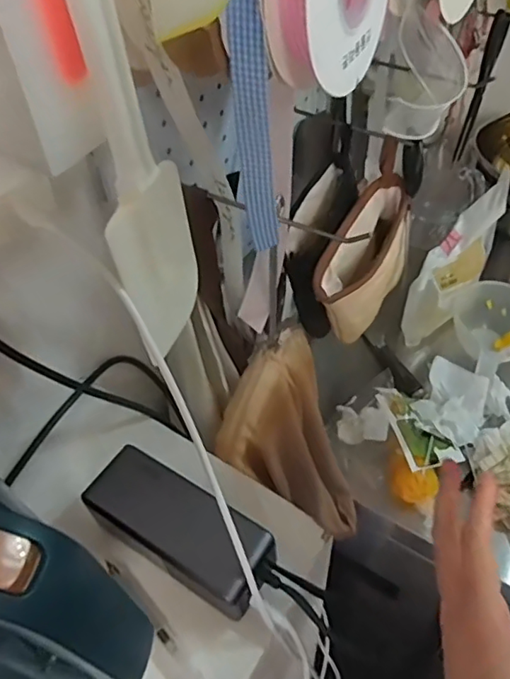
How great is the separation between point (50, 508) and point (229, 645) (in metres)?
0.167

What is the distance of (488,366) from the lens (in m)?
0.733

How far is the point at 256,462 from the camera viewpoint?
0.566m

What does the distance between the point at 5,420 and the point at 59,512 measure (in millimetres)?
93

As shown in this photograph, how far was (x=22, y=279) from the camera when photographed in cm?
43.7

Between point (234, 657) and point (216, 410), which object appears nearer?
point (234, 657)

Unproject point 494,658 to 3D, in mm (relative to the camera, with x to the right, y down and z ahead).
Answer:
(122, 162, 280)

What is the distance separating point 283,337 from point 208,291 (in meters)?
0.090

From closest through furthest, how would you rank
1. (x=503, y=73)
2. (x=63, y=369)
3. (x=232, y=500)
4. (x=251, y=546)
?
(x=251, y=546)
(x=232, y=500)
(x=63, y=369)
(x=503, y=73)

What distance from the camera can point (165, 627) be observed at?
386mm

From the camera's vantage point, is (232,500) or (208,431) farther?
(208,431)

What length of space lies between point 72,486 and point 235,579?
168 mm

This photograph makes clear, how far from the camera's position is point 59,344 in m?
0.503

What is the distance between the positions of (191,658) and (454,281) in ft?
2.027

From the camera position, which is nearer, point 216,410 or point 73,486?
point 73,486

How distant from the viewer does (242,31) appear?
0.843 ft

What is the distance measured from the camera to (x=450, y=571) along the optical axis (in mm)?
308

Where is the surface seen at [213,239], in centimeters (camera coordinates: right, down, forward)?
(-3.3, -8.2, 44.9)

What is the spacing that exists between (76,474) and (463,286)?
24.38 inches

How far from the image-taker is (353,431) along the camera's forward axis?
0.708m

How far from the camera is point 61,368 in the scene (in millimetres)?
512

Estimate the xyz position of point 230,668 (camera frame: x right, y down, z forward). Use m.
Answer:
(-0.015, 0.211, 0.369)

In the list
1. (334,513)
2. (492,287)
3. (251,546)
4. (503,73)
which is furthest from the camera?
(503,73)
